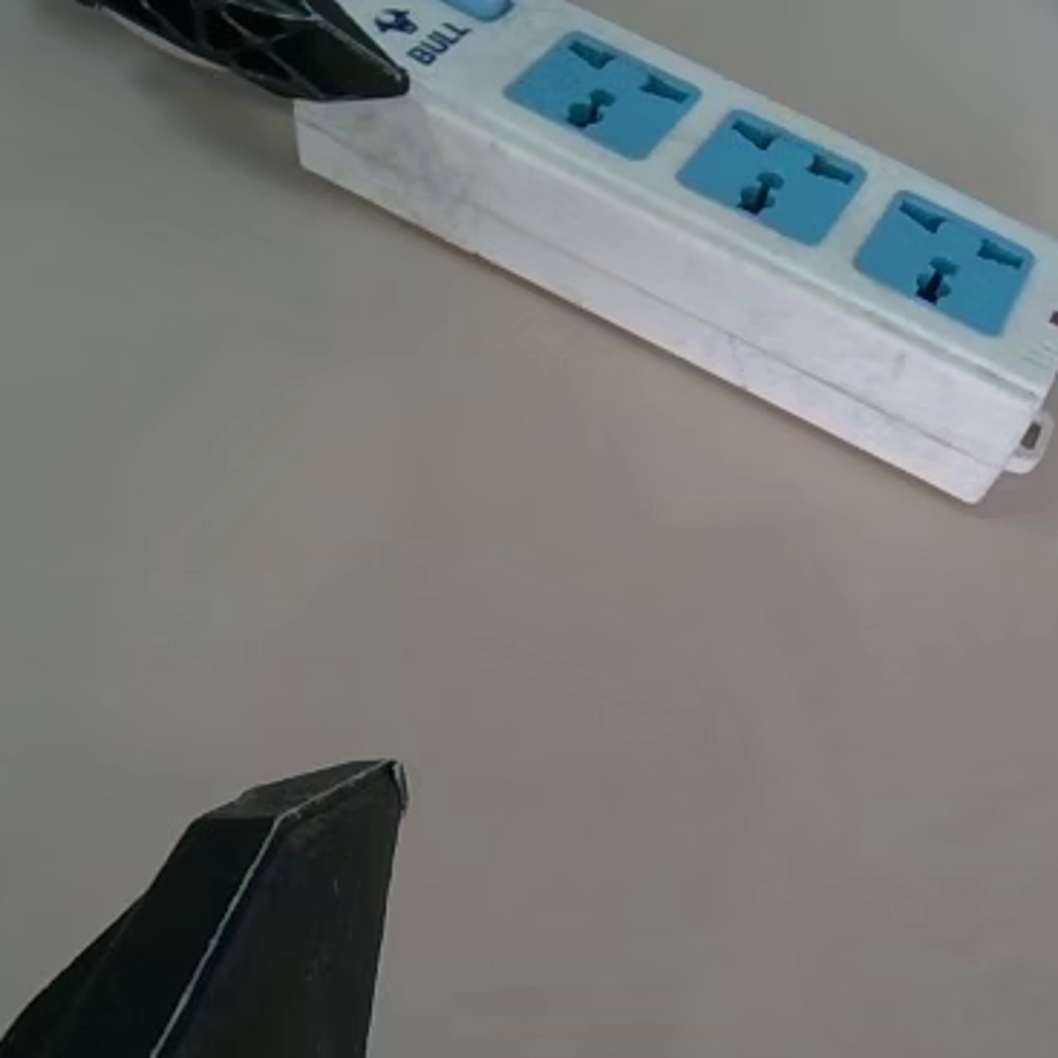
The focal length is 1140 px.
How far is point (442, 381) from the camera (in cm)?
25.2
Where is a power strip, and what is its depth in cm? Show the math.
Pixel: (837, 283)
Endpoints: (407, 68), (1046, 388)
Size in the image = sqrt((1046 - 407)**2 + (388 - 68)**2) = 715 px
Physical size ~ 15.0 cm
Depth = focal length * physical size / size in the image = 1140 * 15.0 / 715 = 23.9 cm
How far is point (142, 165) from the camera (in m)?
0.264
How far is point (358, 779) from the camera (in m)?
0.093
